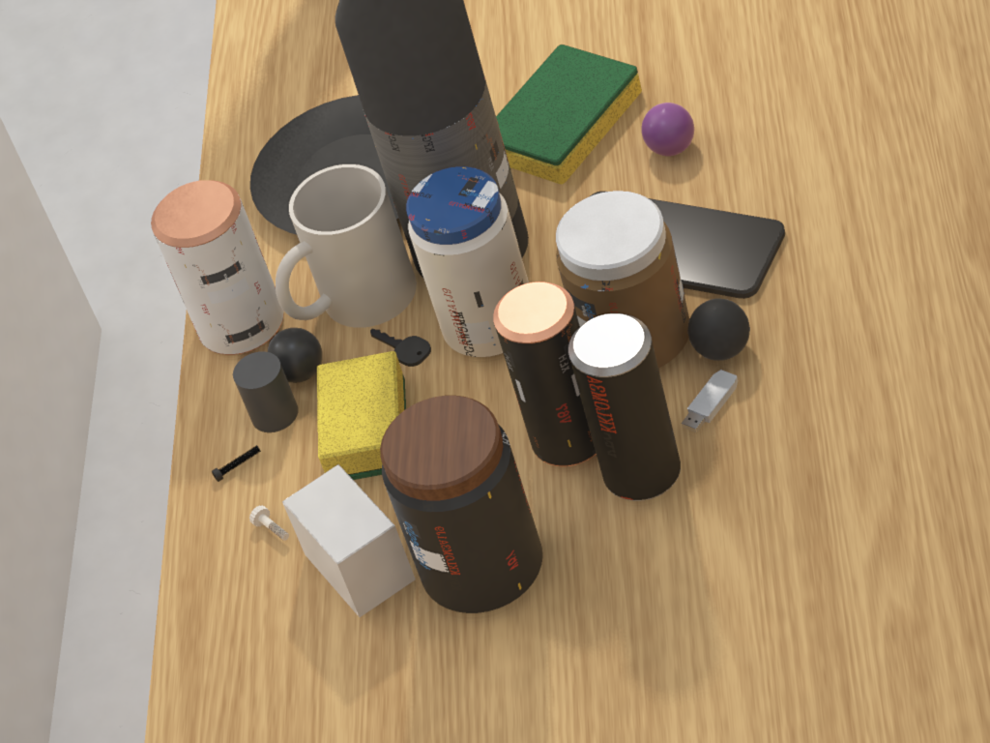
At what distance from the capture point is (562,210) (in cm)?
183.1

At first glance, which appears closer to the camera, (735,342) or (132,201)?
(735,342)

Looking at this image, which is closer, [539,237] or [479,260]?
[479,260]

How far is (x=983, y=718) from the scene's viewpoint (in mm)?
1466

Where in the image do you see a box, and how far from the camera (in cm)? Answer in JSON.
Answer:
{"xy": [349, 540], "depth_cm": 158.2}

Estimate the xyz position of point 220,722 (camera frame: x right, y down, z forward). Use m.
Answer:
(-0.177, 0.226, 1.581)

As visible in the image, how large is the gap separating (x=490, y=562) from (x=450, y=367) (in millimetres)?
231

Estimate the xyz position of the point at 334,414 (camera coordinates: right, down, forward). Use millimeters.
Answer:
(-111, 30, 1699)

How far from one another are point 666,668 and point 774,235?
0.37 meters

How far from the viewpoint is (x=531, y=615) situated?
158.6 centimetres

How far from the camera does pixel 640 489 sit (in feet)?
5.30

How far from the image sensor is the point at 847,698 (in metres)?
1.50

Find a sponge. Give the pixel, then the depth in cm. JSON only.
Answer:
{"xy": [566, 111], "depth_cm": 186.4}

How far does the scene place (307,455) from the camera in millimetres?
1720

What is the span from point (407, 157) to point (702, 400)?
265 mm

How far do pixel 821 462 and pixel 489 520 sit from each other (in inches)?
9.42

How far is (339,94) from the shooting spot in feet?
6.47

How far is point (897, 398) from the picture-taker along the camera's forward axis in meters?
1.64
